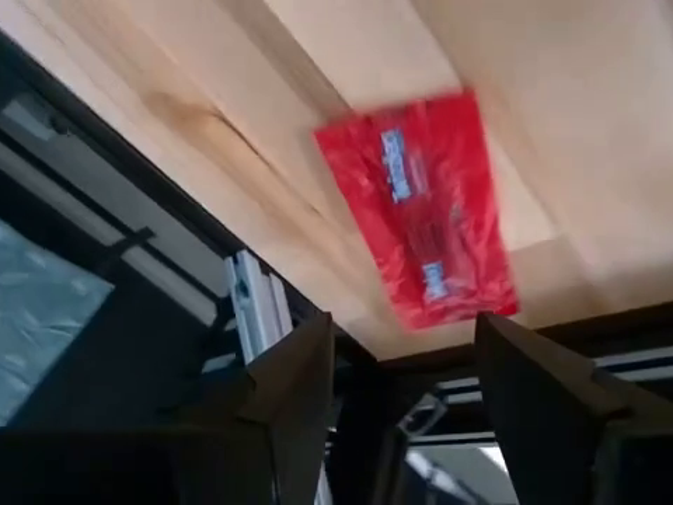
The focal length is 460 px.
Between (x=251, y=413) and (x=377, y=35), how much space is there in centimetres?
11.5

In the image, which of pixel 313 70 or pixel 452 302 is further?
pixel 452 302

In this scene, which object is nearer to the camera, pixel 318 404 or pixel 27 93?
pixel 318 404

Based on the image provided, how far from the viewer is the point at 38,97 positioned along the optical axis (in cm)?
19.8

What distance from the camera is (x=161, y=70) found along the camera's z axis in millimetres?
168

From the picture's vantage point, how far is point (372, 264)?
0.211 meters

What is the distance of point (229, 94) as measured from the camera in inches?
6.57

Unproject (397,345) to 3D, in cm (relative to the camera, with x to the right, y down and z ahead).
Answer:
(3.5, 5.2, 25.3)

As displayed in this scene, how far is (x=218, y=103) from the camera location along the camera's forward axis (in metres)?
0.171

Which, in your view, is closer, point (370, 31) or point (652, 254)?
point (370, 31)

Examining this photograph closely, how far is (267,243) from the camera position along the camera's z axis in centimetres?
22.4

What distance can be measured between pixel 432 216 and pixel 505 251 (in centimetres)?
3.9

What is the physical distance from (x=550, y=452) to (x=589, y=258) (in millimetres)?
122

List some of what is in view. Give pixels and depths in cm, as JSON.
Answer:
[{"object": "red candy packet", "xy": [419, 208], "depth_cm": 16.1}]

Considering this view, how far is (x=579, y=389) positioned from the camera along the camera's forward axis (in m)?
0.066

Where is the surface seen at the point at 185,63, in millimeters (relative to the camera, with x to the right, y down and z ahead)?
(-52, -66, 163)

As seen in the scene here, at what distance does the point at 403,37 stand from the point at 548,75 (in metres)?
0.044

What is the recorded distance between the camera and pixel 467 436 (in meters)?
0.230
